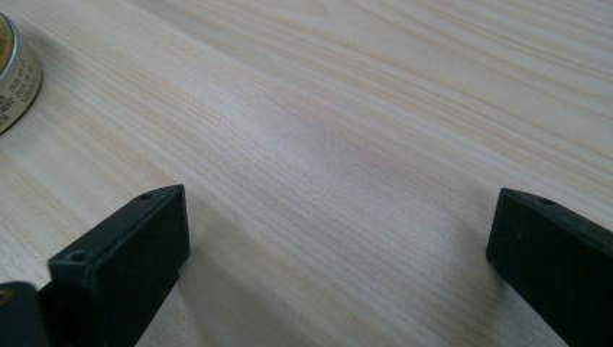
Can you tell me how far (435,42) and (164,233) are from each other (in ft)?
0.443

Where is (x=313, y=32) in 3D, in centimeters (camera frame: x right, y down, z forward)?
(0.3, -6.4, 14.3)

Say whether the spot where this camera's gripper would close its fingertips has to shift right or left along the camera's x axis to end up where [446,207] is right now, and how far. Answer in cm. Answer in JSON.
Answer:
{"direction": "right", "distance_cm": 3.7}

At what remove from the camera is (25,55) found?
12.0 cm

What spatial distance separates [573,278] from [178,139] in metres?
0.117

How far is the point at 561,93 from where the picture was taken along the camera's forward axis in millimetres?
127

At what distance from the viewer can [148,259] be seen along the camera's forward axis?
0.214 feet

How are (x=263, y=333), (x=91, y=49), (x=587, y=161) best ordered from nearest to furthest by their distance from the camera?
(x=263, y=333) < (x=587, y=161) < (x=91, y=49)

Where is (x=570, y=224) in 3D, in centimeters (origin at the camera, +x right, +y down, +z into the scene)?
(5.3, 1.0, 6.2)

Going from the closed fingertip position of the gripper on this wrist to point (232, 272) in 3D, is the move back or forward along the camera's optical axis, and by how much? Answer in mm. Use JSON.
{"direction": "back", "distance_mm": 19}

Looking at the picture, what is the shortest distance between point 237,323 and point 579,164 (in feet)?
0.419

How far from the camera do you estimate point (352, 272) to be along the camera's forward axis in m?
0.094

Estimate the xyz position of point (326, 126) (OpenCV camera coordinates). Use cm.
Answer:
(0.8, -1.8, 11.8)

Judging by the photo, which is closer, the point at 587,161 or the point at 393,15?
the point at 587,161

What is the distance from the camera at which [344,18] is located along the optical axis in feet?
0.483

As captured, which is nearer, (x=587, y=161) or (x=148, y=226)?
(x=148, y=226)

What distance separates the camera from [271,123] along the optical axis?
0.389 ft

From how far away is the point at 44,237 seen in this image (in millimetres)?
98

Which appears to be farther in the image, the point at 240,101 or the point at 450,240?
the point at 240,101

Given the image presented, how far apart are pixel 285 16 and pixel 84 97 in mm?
93

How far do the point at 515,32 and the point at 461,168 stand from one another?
0.083 meters

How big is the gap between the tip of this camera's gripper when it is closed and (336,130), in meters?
0.023

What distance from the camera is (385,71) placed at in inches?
5.18

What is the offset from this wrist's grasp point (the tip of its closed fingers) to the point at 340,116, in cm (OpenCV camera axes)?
(0.4, -2.8, 0.8)

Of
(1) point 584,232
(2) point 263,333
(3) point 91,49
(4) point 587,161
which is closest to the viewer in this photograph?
(1) point 584,232

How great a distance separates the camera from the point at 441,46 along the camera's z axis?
139 mm

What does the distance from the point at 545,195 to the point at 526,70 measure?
0.196 feet
